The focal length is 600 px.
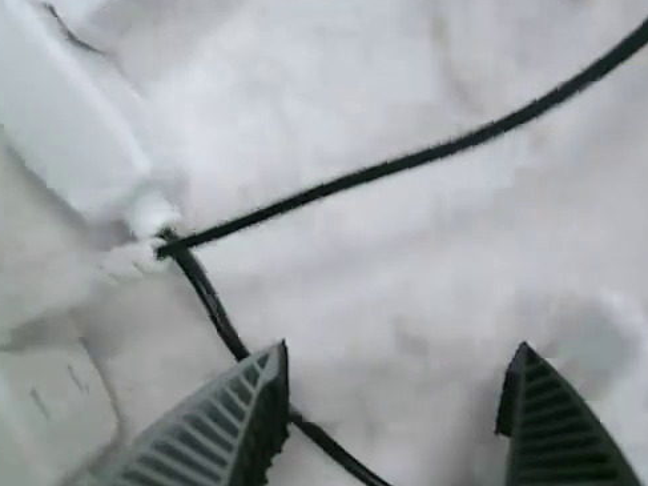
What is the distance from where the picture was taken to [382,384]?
0.15 metres

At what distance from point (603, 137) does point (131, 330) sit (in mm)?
120

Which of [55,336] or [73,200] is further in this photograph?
[55,336]

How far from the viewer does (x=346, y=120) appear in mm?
138

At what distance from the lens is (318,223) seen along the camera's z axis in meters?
0.14

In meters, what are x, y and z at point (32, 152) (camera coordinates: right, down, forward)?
(-0.057, -0.018, 0.119)

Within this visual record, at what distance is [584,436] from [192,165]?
0.331 ft

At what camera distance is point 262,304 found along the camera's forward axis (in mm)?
147

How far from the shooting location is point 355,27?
5.33 inches

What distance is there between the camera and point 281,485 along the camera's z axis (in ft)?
0.50

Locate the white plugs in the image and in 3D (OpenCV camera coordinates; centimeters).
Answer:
(43, 107), at (-5.5, -2.6, 11.8)

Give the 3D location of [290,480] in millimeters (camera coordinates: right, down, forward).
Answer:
(-8, 60, 152)

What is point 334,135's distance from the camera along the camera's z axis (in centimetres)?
13.9

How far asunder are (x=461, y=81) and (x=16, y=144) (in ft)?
0.31

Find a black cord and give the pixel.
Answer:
(350,458)

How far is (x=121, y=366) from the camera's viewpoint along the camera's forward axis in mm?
154

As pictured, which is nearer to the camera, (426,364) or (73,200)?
(73,200)

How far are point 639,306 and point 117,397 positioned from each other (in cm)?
12.8
